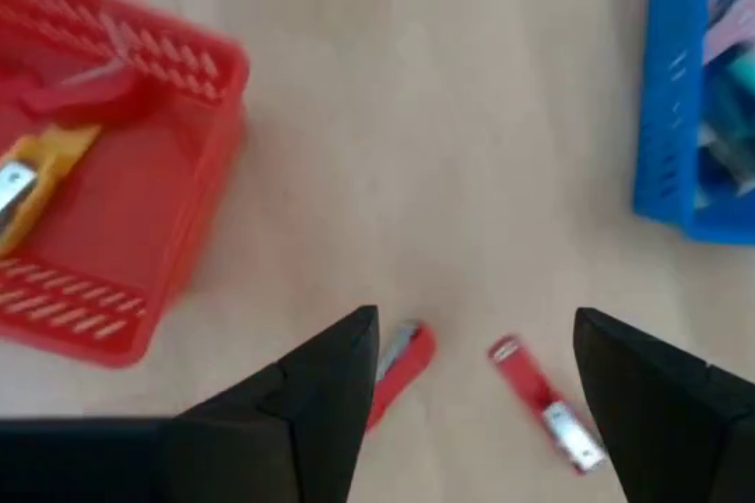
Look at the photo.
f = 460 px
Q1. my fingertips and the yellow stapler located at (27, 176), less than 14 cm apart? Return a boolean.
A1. False

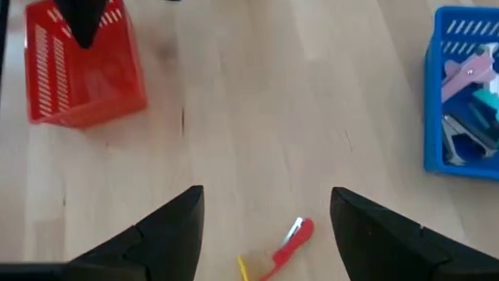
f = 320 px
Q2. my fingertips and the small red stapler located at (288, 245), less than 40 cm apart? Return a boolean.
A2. True

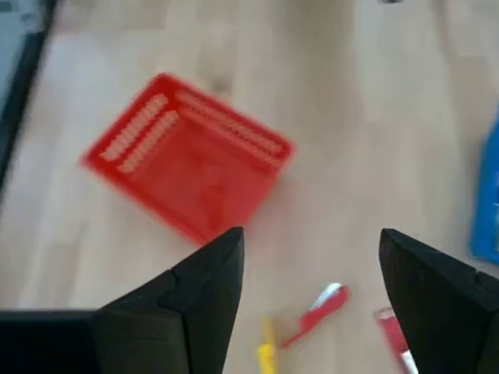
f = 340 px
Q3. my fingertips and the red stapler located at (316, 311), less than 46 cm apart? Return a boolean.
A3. True

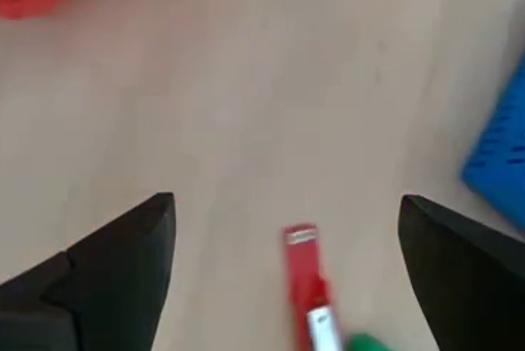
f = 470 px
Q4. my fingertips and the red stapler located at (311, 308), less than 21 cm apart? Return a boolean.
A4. True

